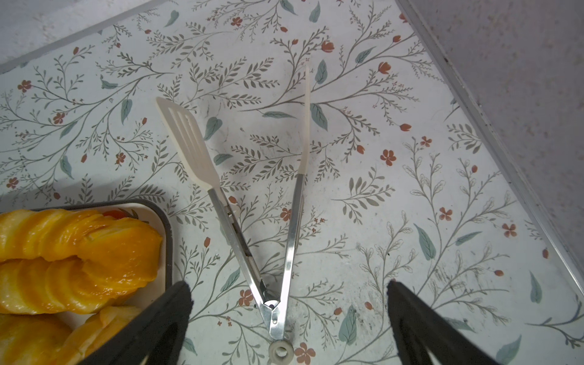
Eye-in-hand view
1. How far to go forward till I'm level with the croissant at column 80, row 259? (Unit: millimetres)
82 millimetres
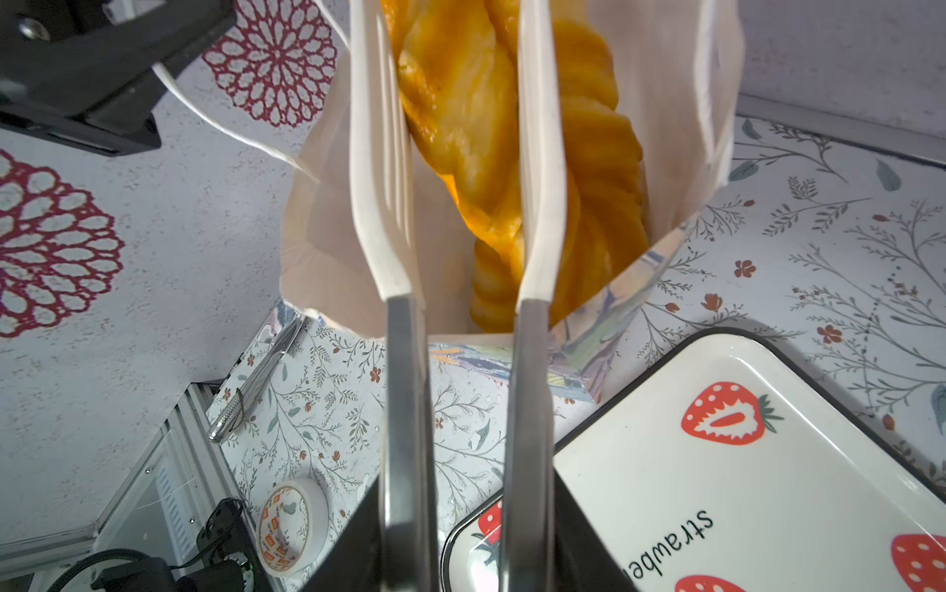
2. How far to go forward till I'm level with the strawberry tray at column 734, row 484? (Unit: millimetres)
109 millimetres
